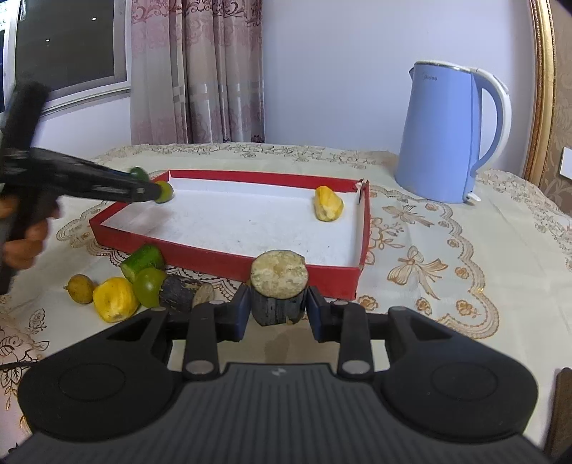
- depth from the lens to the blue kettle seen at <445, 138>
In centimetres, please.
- 34.7cm
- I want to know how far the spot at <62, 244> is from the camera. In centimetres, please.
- 29.4cm
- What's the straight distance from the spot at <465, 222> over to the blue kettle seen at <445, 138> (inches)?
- 5.4in
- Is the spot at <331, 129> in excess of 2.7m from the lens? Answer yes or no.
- No
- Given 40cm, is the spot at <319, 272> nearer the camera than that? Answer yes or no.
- Yes
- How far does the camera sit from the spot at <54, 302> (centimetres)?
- 19.9cm
